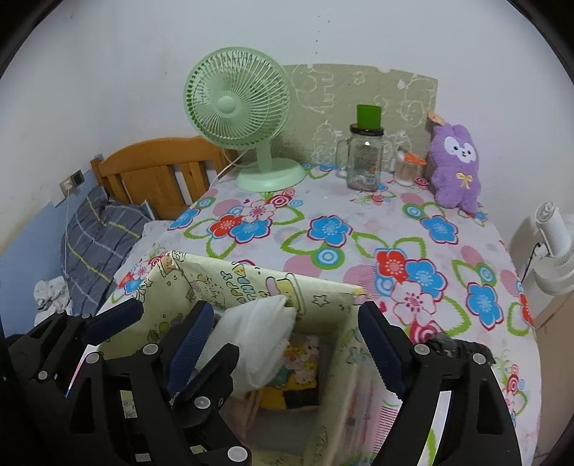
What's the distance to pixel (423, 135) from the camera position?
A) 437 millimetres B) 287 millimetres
A
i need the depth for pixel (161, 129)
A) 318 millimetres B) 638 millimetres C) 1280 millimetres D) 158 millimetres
B
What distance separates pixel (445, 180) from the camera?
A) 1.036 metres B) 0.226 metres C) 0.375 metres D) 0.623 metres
C
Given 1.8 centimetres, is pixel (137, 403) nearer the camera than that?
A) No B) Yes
A
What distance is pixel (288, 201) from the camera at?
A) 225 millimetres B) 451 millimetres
B
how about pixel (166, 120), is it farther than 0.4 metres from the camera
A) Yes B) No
A
